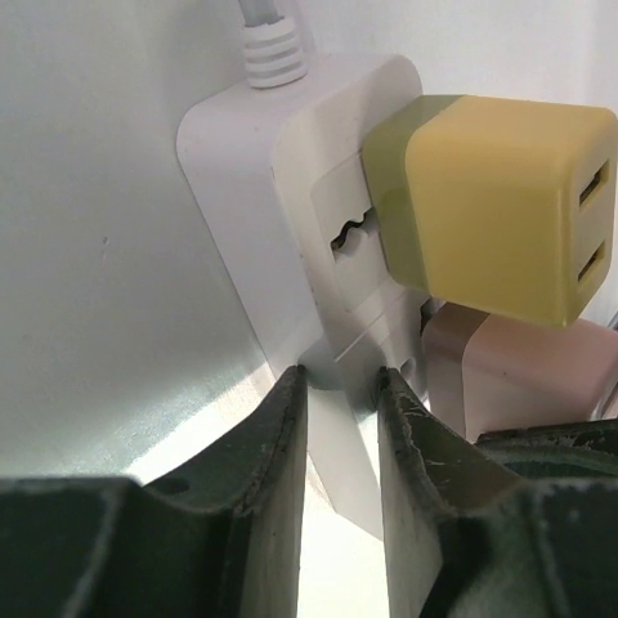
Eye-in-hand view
Q: To wedge a folded napkin into the gap between the white power strip and the yellow plug, which side of the white power strip should it go against, from the camera's view: left or right?
A: right
B: left
A: A
Q: From this camera angle, which side of the white power strip should you search to find the yellow plug: right or left?
A: right
B: left
A: A
